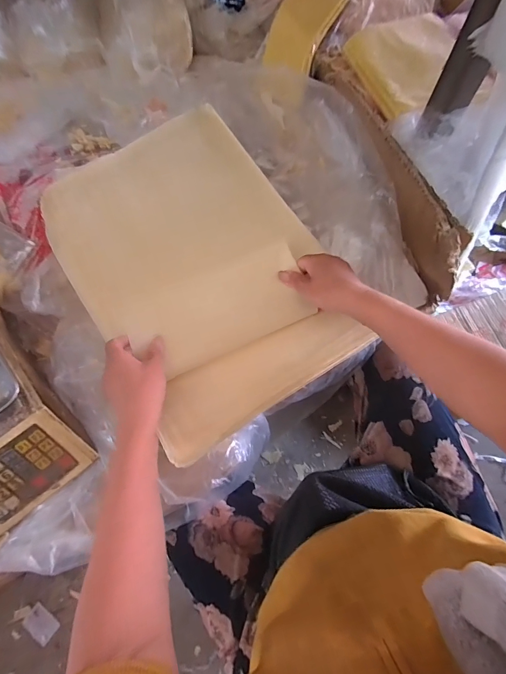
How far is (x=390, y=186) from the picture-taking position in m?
0.502

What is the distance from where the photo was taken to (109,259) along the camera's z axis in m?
0.501

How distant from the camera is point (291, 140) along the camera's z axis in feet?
2.018

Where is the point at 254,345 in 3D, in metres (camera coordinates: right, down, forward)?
(0.002, 0.011, 0.452)

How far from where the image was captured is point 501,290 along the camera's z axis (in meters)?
0.904

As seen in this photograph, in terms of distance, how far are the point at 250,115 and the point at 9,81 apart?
1.527ft

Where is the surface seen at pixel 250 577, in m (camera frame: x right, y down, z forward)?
(-0.004, 0.314, 0.437)

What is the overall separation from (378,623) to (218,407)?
10.07 inches

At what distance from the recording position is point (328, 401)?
54.7 cm

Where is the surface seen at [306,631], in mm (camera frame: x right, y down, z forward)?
(44, 244, 277)

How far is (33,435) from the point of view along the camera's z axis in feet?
1.307

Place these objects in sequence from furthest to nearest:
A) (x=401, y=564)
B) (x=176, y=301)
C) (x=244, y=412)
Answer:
(x=176, y=301), (x=244, y=412), (x=401, y=564)

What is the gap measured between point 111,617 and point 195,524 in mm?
187

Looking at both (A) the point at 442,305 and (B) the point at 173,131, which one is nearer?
(B) the point at 173,131

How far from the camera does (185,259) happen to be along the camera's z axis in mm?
509

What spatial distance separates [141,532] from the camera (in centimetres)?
31.1

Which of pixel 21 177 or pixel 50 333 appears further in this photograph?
pixel 21 177

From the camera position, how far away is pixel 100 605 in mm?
282

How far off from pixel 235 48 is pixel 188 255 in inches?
19.38

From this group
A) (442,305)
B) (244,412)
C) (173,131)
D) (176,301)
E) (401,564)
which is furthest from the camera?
(442,305)

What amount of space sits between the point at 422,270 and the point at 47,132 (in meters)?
0.712

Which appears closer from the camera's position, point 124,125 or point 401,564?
point 401,564

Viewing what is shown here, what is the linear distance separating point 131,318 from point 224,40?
1.936 feet
